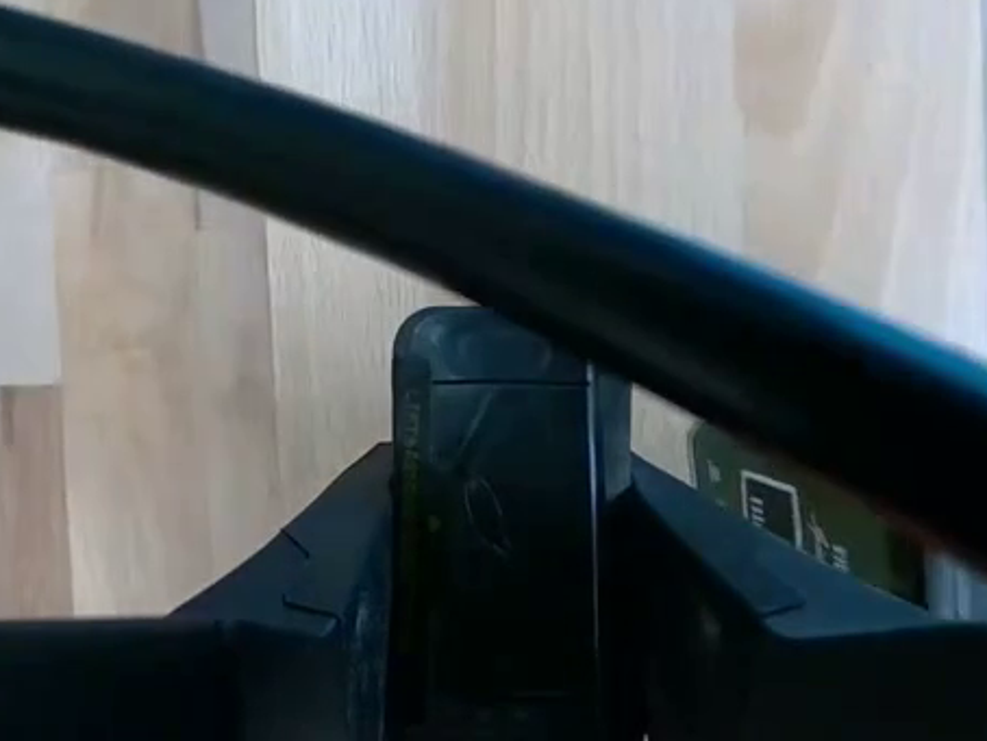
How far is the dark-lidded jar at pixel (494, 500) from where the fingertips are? around 1.0 inches
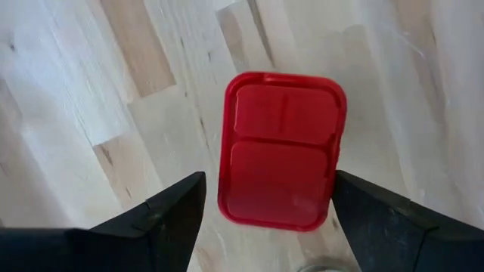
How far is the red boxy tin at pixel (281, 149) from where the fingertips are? around 0.8 inches
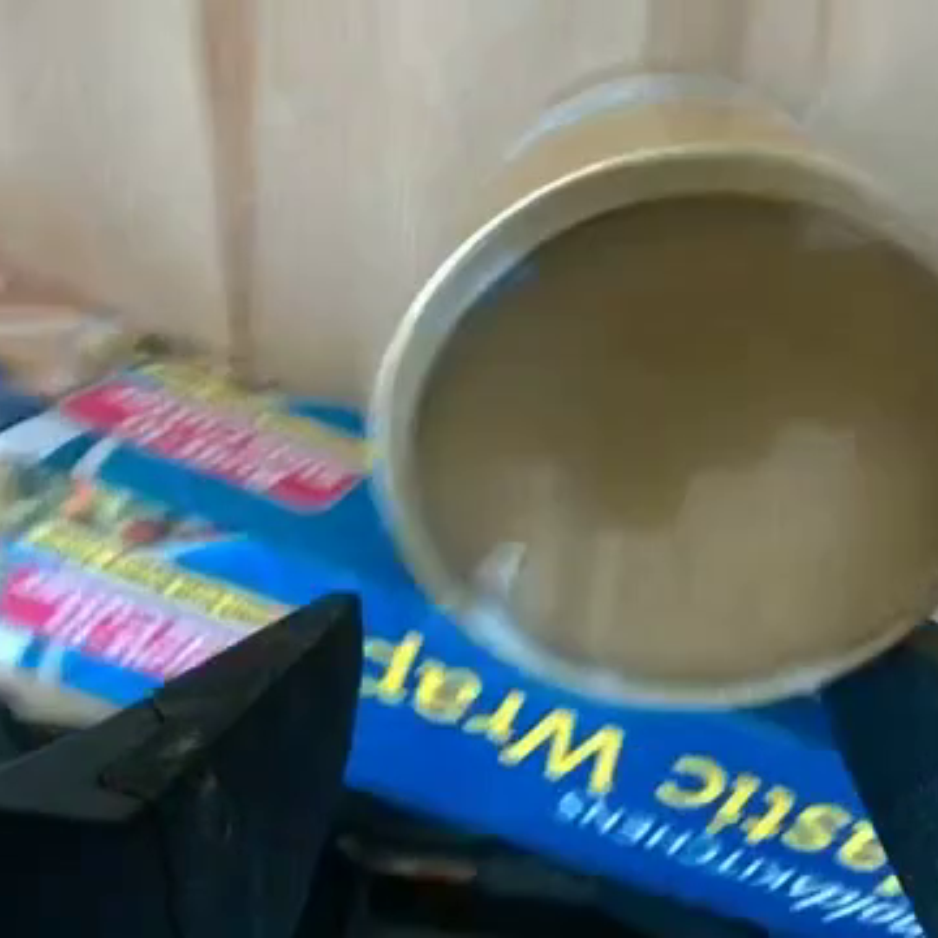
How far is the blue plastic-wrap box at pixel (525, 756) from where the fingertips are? around 3.0 inches
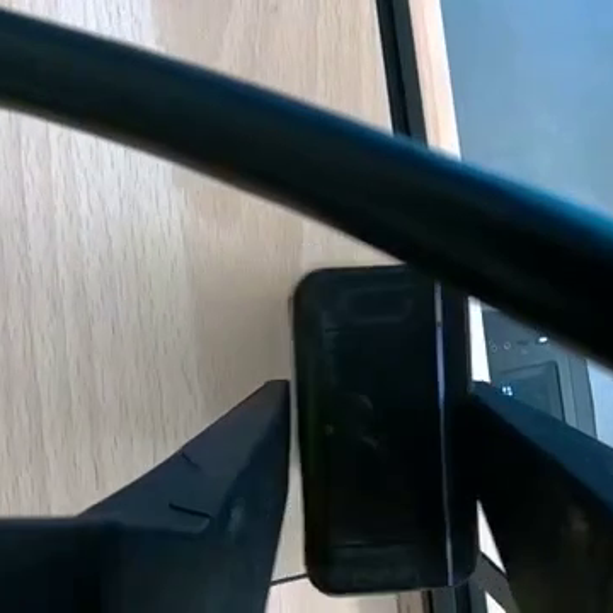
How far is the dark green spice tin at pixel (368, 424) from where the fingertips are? around 0.7 inches
